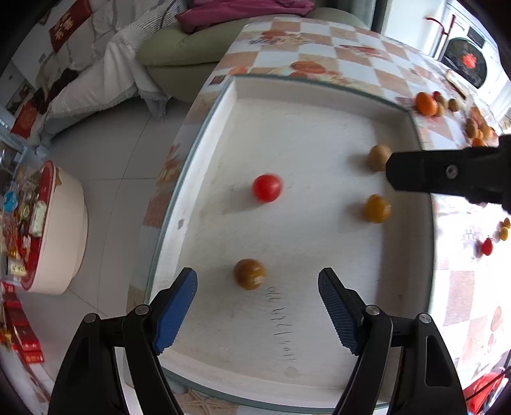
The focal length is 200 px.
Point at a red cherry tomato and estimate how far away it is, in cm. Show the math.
Location: (267, 188)
Edges: (252, 188), (281, 188)
Size in the image = 281 - 252 = 29 px
True size ~ 2.3 cm
Distance from the camera = focal length * true size / size in the image = 200 * 2.3 / 29 = 15.9 cm
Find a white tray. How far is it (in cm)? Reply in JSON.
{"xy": [309, 133], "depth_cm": 17.9}
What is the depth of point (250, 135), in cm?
18.5
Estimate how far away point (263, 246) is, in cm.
15.0
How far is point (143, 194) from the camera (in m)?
0.841
